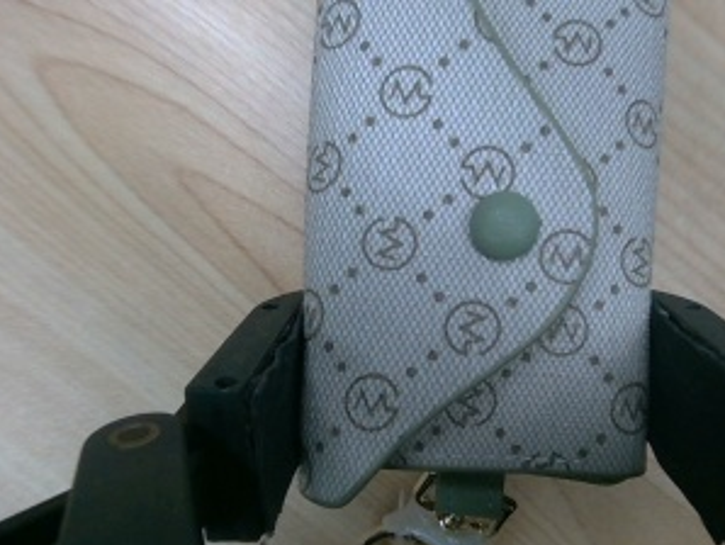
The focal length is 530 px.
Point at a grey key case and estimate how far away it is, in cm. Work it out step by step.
Position in the image: (480, 244)
Edges: (308, 249), (651, 256)
Span in pixels = sqrt((651 - 308)^2 + (256 - 249)^2) = 343 px
True span: about 5.3 cm
Distance from the camera = focal length * true span / span in pixels = 530 * 5.3 / 343 = 8.2 cm
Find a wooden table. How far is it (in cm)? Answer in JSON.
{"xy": [98, 183], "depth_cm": 12.0}
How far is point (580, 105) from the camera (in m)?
0.079
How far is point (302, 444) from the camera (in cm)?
8.2
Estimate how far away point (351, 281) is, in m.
0.078
